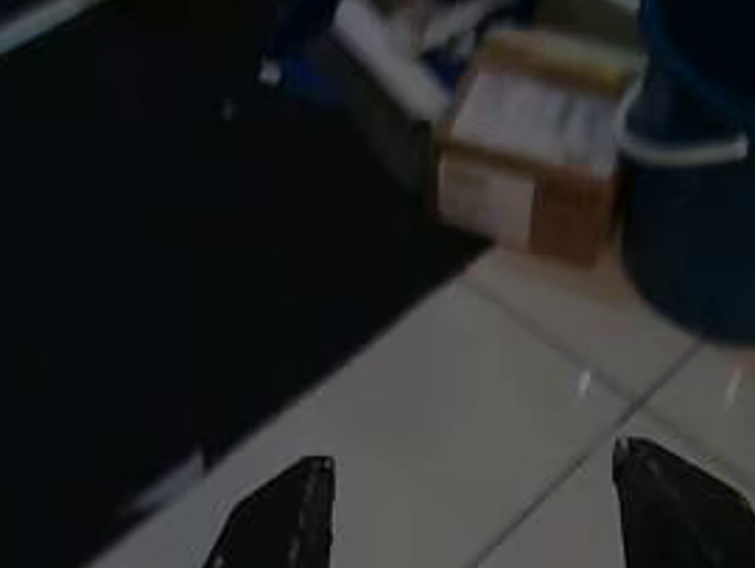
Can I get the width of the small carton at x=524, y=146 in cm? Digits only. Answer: 15.0
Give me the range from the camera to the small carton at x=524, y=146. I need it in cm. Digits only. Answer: 96.5
